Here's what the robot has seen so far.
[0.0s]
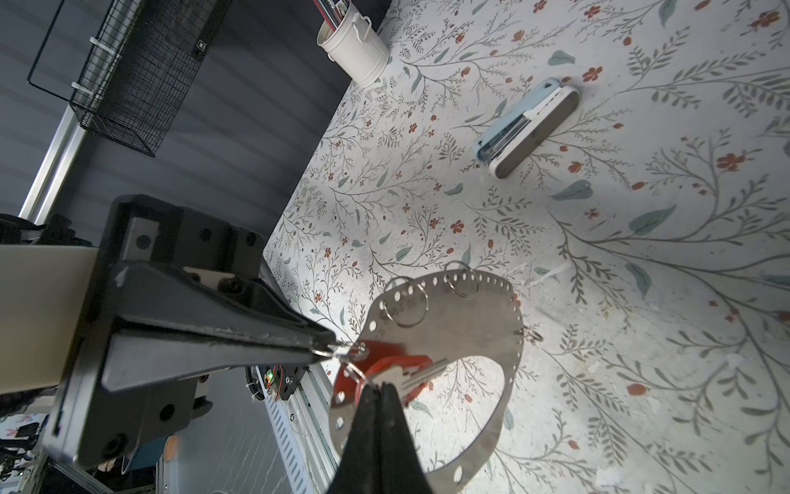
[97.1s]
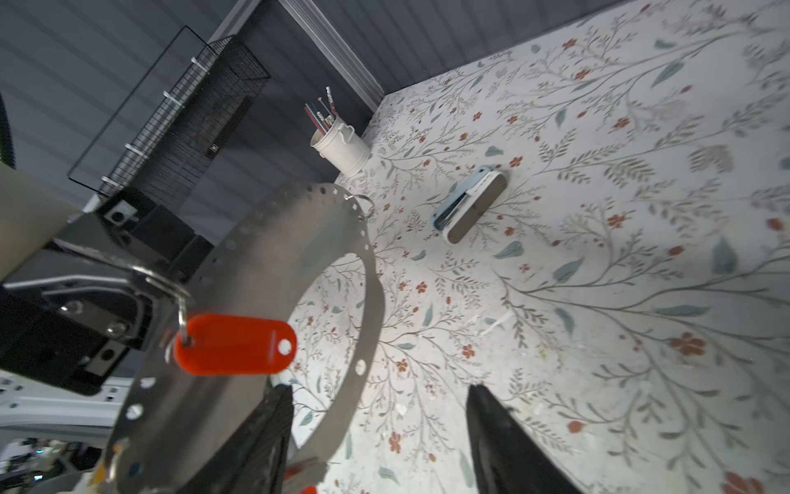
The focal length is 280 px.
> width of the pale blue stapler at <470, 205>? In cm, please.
4.7
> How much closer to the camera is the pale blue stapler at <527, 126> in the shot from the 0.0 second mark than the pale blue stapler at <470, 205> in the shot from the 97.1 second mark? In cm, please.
6.1
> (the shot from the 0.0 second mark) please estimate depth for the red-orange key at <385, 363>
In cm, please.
10.6
